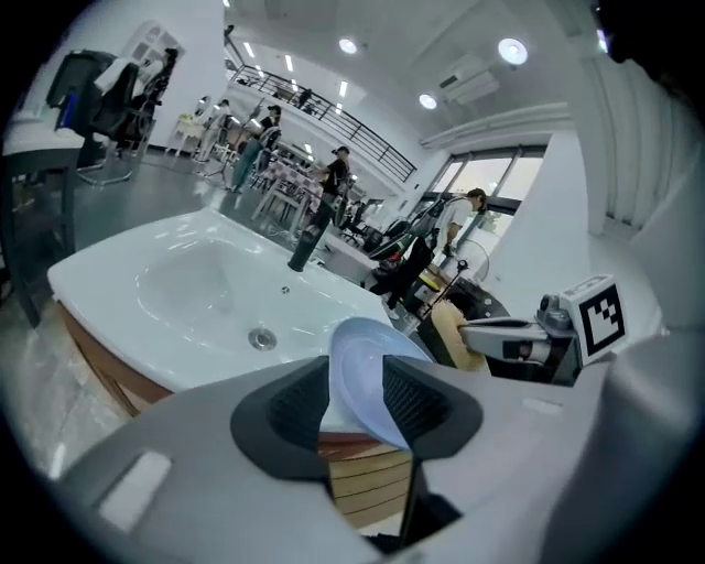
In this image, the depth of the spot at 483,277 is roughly 2.10m.
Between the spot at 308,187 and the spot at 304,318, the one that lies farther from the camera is the spot at 308,187.
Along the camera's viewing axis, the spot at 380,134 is 4.26m out.
